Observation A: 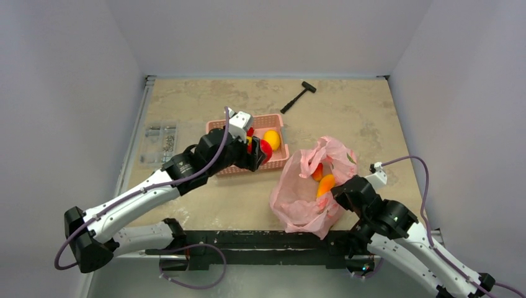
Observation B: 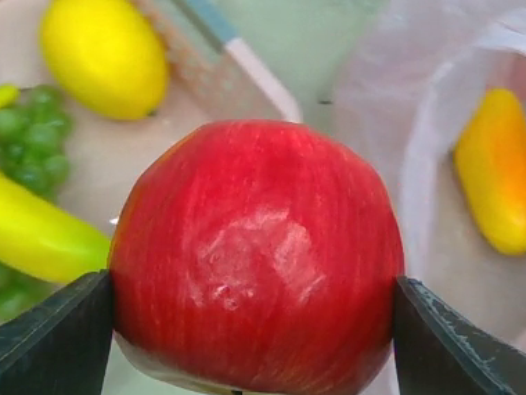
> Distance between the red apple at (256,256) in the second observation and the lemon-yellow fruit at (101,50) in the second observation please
0.250m.
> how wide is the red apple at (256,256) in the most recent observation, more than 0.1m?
No.
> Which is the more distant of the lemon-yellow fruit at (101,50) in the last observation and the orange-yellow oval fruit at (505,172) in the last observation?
The orange-yellow oval fruit.
